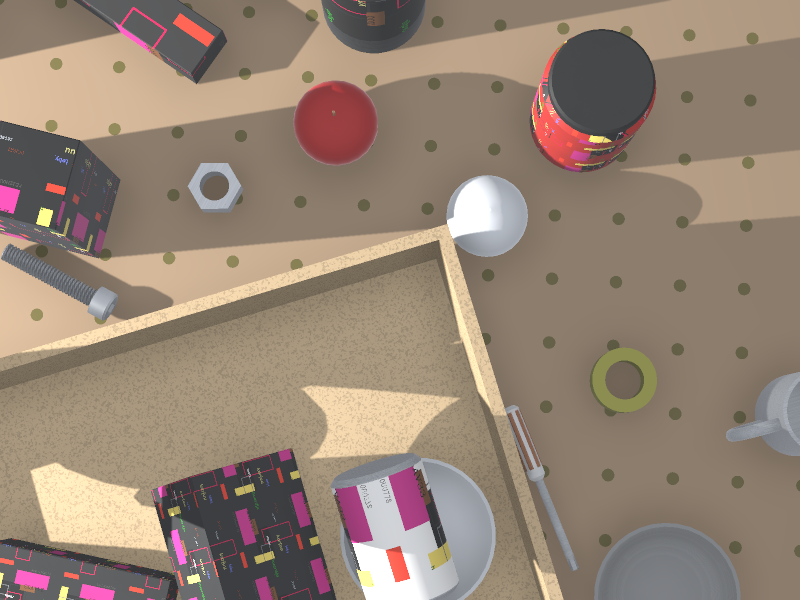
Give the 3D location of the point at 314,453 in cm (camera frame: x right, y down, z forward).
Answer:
(-7.1, 12.7, 132.9)

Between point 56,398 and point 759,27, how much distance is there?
670 mm

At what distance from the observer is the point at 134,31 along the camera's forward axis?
1331mm

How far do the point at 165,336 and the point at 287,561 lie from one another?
212 mm

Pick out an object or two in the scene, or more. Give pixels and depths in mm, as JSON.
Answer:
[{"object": "nut", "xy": [206, 174], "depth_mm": 1338}, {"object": "ball", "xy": [487, 215], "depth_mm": 1285}]

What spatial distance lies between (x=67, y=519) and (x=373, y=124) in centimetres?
41.1

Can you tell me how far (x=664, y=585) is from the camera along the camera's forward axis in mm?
1317

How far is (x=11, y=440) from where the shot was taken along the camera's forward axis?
1331 millimetres

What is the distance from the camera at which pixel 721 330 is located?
1.341m

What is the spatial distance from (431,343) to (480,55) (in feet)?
0.817

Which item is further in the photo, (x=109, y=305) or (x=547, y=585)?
(x=109, y=305)

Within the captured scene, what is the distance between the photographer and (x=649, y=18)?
1.368m

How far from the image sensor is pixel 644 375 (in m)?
1.319

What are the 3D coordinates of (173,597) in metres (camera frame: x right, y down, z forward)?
(-0.183, 0.240, 1.296)

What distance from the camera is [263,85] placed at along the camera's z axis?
136.3 centimetres

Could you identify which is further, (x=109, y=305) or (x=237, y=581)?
(x=109, y=305)

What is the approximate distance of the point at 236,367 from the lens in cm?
133.7
